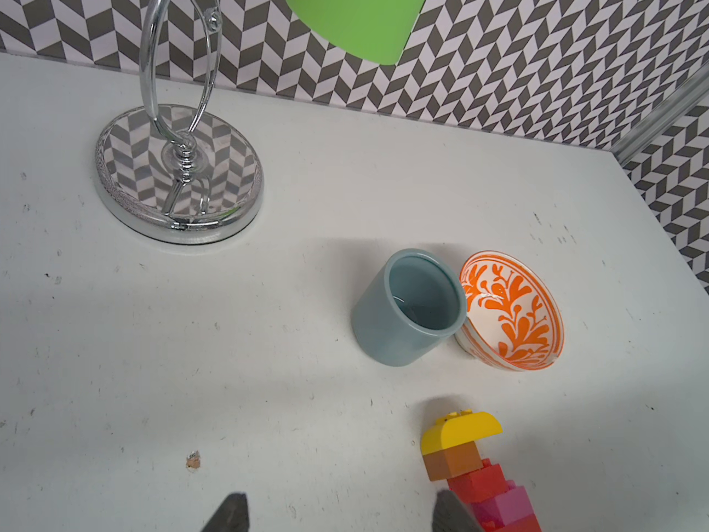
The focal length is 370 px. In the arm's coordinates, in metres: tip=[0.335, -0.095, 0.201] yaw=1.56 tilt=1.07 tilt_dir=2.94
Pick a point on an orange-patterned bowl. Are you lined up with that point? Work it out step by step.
Orange-patterned bowl: at (510, 314)
Where the gripper would land if lowered vertically: (234, 526)
Offset right in the image ≈ 0.259 m
Offset up in the image ≈ 0.181 m
Image right, in the arm's axes = (cos(yaw), sin(yaw)) = (cos(1.56), sin(1.56)) = (0.011, 1.000)
Image up, in the arm's axes = (-sin(yaw), cos(yaw)) = (-1.000, 0.011)
Move = offset right * image right + offset up * image up = 0.259 * (0.011, 1.000) + 0.181 * (-1.000, 0.011) = (-0.178, 0.261) m
New position = tip + move = (0.335, -0.095) + (-0.178, 0.261) = (0.157, 0.166) m
Length of the move = sqrt((-0.178)^2 + 0.261^2) = 0.316 m
Lined up (within 0.02 m)? 0.316 >= 0.02, so no
